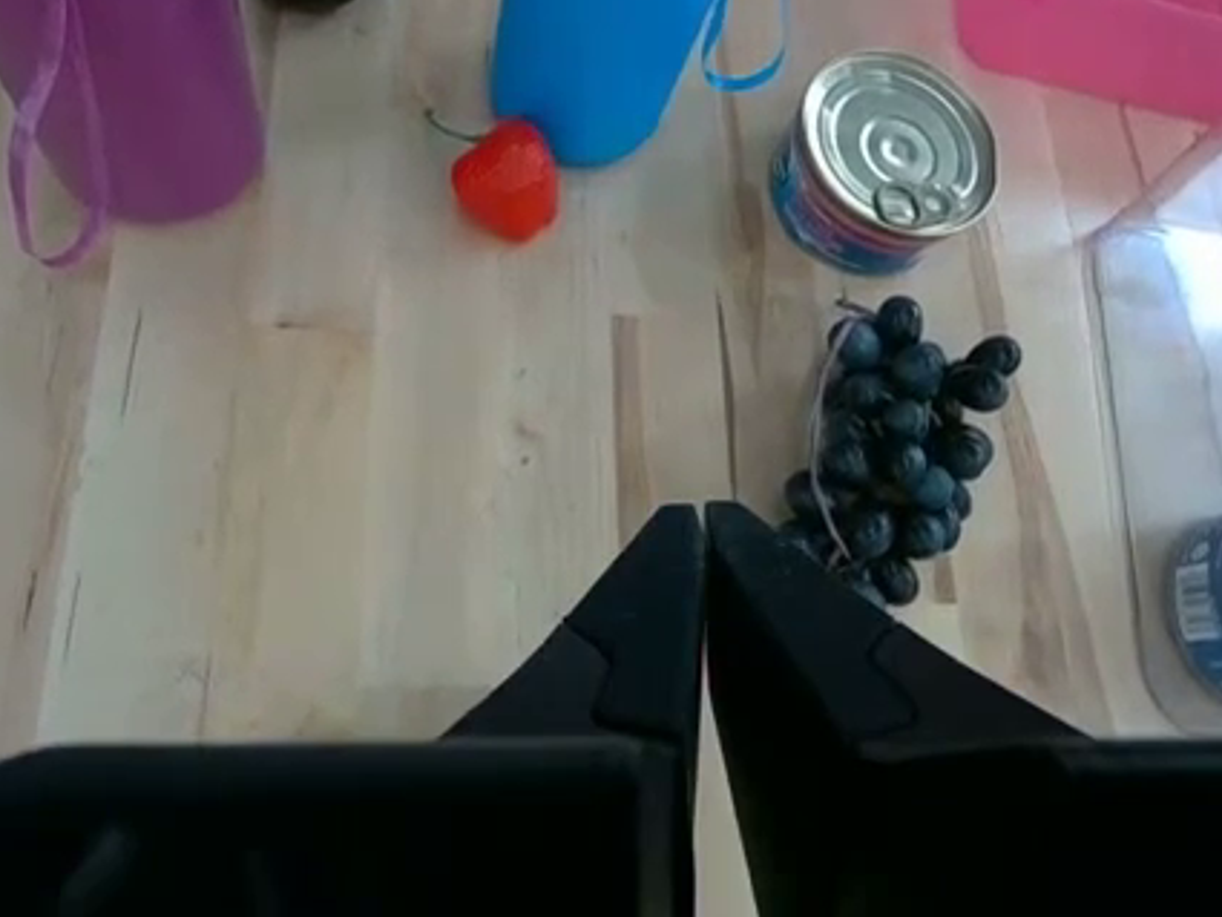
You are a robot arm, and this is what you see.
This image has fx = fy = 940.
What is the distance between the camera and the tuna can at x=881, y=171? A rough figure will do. 367 millimetres
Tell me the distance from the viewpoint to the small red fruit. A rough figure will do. 337 millimetres
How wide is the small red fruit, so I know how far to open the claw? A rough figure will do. 37 millimetres
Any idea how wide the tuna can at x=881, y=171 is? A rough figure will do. 83 millimetres
